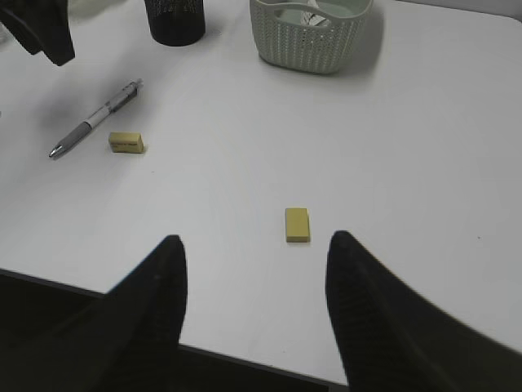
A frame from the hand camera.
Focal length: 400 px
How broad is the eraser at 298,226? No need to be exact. Around 22 mm.
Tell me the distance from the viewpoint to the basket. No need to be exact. Around 495 mm.
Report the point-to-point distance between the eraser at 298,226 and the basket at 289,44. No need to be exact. Around 242 mm.
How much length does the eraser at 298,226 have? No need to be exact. Around 33 mm.
